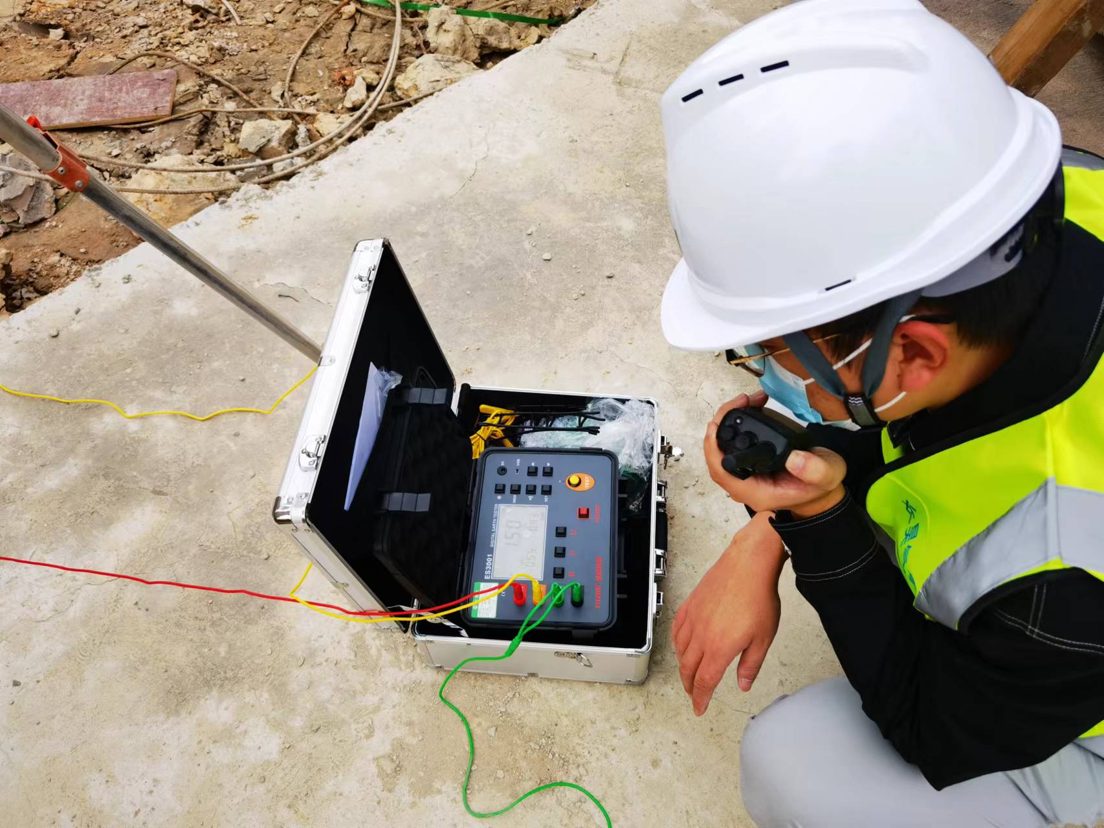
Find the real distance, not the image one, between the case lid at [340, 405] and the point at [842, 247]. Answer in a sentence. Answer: Measured in 3D, the distance from the case lid at [340, 405] to the point at [842, 247] is 22 in.
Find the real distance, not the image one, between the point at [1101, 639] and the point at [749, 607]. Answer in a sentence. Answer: Measured in 3D, the distance from the point at [1101, 639] to the point at [749, 607] is 16 in.
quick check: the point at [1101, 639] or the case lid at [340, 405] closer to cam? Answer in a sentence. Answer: Between the point at [1101, 639] and the case lid at [340, 405], the one closer to the camera is the point at [1101, 639].
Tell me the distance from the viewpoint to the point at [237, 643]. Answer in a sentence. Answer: Looking through the camera, the point at [237, 643] is about 56 in away.
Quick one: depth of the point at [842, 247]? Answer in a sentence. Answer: The point at [842, 247] is at a depth of 29 in.
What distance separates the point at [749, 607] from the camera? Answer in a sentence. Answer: The camera sees the point at [749, 607] at a depth of 42 in.
